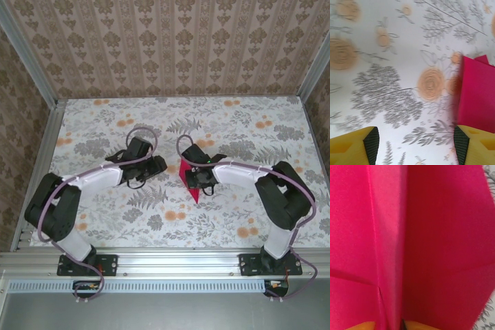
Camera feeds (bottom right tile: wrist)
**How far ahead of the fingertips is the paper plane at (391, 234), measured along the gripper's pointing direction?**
15 mm

